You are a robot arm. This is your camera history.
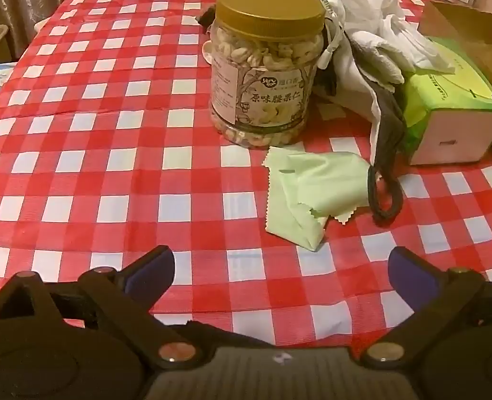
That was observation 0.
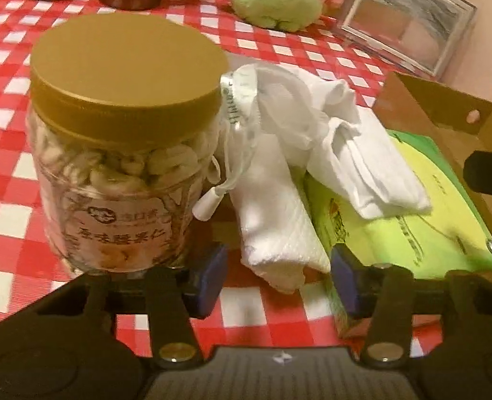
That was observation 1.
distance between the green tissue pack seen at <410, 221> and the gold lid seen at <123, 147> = 14.6 centimetres.
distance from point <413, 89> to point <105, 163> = 39.0 centimetres.
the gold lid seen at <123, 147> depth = 12.7 centimetres.
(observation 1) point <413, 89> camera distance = 39.3 centimetres.
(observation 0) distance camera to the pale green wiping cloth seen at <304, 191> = 28.6 centimetres.
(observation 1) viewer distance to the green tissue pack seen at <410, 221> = 17.7 centimetres.
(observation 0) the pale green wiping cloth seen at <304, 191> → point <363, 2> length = 17.5 centimetres.
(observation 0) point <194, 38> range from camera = 44.3 centimetres.
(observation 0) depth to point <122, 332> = 7.1 centimetres.
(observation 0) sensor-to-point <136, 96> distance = 37.1 centimetres.
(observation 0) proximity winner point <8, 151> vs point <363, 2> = Point <363, 2>.
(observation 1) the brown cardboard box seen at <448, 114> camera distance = 42.8 centimetres.
